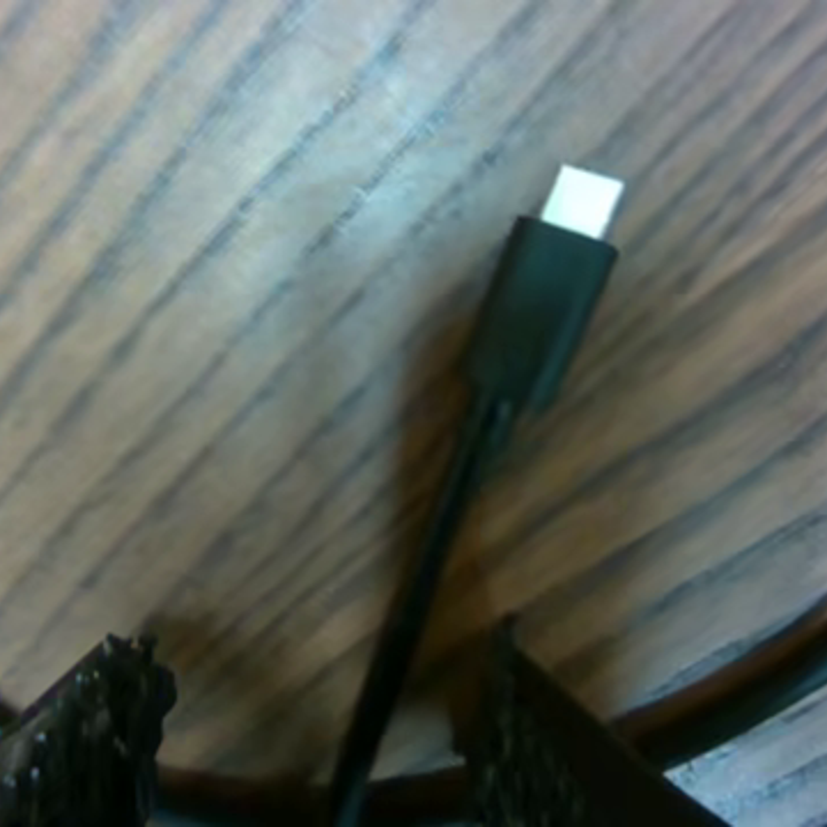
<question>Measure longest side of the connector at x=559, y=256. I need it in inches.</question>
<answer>About 1.1 inches</answer>
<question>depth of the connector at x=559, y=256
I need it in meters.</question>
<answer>About 0.085 meters</answer>
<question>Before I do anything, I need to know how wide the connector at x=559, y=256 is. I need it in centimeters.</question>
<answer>About 1.2 centimeters</answer>
